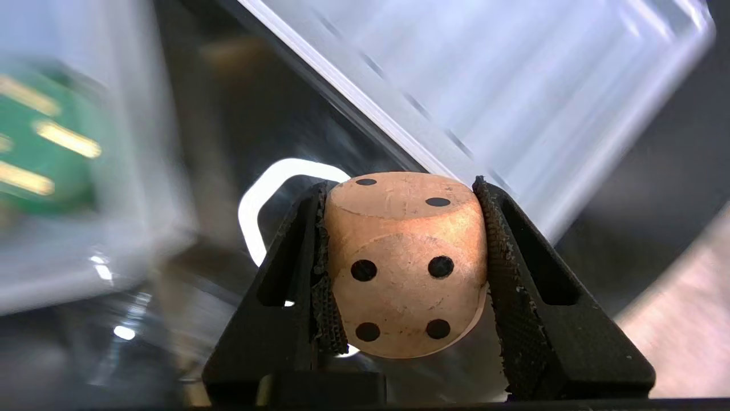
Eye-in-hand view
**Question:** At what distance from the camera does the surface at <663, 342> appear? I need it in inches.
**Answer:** 25.8 inches

